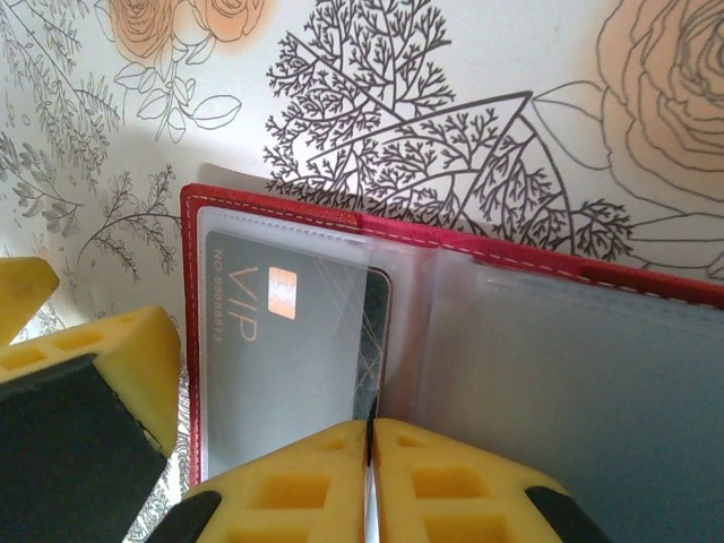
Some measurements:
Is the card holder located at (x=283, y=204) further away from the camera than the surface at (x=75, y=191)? no
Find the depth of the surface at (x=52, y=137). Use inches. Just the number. 7.1
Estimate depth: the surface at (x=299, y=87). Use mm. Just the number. 99
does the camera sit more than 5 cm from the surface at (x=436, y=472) yes
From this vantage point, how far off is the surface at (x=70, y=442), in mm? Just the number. 92
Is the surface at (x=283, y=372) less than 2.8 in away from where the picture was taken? no
